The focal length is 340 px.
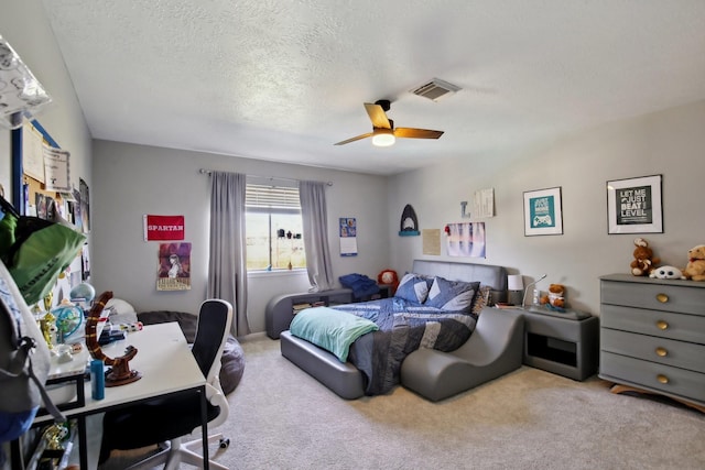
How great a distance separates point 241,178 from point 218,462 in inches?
128

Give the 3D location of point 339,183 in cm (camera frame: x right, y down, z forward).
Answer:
(-20, -81, 534)

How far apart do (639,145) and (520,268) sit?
162 cm

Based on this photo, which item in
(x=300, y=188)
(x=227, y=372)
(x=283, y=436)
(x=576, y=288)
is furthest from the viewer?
(x=300, y=188)

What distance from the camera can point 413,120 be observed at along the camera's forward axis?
318 centimetres

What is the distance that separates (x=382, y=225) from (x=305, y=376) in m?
3.14

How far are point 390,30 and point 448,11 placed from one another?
31cm

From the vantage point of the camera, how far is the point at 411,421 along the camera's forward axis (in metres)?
2.46

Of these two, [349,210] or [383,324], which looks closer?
[383,324]

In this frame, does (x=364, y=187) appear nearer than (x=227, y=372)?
No

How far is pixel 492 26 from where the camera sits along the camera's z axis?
1.77 meters

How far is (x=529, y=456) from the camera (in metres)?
2.06

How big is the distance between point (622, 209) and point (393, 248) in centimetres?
323

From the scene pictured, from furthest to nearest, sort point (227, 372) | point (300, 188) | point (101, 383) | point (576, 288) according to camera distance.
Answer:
point (300, 188) → point (576, 288) → point (227, 372) → point (101, 383)

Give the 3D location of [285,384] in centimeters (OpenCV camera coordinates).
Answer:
(-61, 137, 310)

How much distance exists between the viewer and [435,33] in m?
1.83

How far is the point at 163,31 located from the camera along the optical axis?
180cm

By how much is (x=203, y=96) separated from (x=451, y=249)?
3566mm

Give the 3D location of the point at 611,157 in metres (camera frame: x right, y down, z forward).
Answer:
(2.47, -0.73, 3.24)

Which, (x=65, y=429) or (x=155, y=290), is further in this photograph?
(x=155, y=290)

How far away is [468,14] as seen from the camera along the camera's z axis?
5.50ft

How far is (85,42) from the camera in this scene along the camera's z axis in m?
1.89

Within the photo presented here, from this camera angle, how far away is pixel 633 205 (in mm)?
3105
